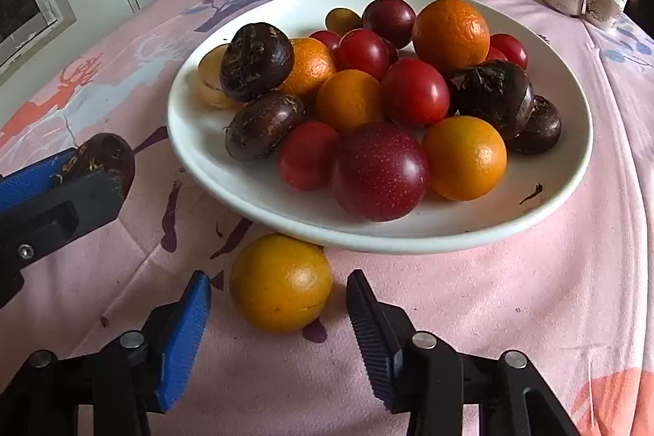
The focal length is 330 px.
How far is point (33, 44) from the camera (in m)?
0.90
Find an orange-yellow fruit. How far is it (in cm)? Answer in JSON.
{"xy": [467, 154], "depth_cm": 11.2}
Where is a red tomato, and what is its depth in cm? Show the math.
Position in the image: (308, 151)
Edges: (298, 189), (314, 121)
Span in pixels = sqrt((314 - 298)^2 + (189 - 121)^2) = 70 px
Actual span ≈ 3.1 cm
Depth = focal length * actual span / span in pixels = 330 * 3.1 / 70 = 14.6 cm
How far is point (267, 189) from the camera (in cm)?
15.0
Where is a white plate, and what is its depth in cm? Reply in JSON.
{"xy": [440, 225], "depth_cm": 11.9}
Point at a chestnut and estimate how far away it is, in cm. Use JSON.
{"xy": [258, 61], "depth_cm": 13.7}
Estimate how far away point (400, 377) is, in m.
0.07
